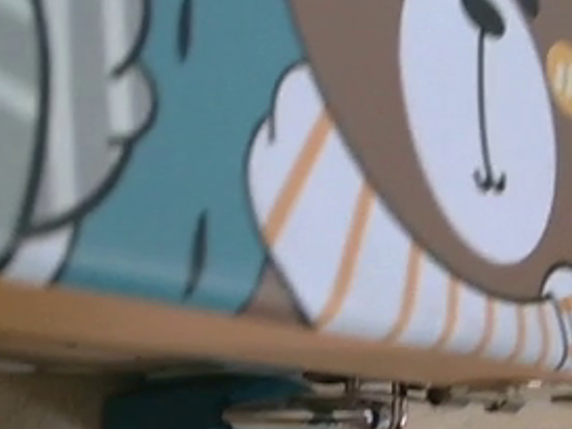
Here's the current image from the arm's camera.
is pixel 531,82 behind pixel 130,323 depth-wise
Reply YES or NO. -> YES
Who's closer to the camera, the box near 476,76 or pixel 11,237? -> pixel 11,237
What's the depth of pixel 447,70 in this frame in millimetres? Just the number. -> 67
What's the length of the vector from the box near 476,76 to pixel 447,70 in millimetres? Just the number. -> 4
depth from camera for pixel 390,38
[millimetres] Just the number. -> 63
